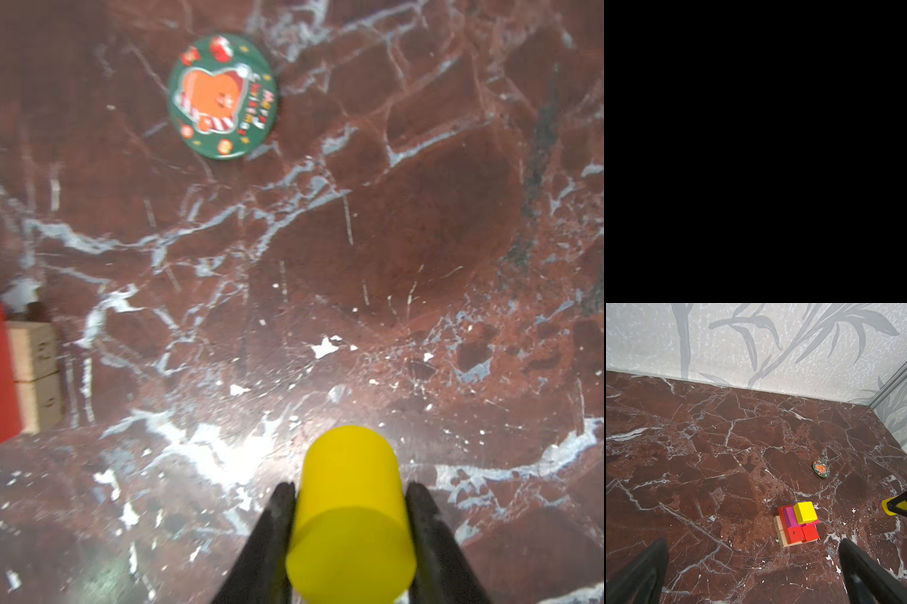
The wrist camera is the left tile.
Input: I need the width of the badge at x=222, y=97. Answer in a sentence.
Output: My estimate is 0.049 metres.
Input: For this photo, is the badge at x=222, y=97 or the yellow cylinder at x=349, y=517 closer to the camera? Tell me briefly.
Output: Should be the yellow cylinder.
